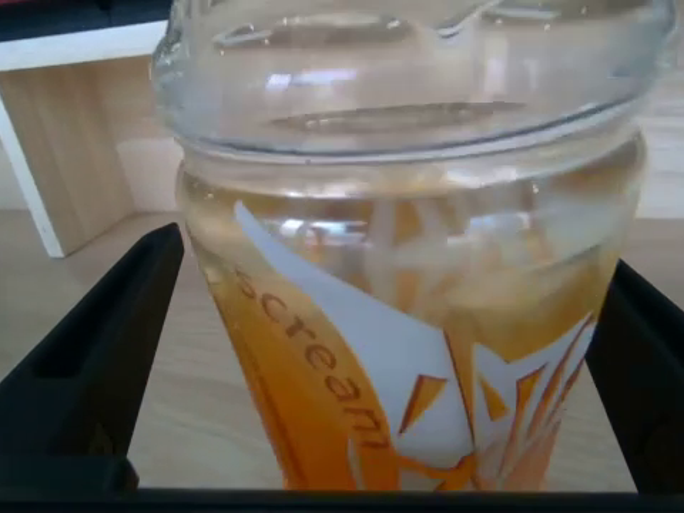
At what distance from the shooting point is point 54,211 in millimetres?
386

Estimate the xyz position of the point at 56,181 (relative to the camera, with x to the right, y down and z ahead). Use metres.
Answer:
(-0.243, -0.063, 0.386)

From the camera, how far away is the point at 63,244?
393 mm

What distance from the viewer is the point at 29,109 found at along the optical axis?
1.189ft

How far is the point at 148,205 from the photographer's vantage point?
0.478 meters

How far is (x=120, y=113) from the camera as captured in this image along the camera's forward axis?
43.4 centimetres

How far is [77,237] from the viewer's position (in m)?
0.406

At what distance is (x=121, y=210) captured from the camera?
18.12 inches

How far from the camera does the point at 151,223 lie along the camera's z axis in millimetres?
450

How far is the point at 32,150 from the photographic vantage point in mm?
366
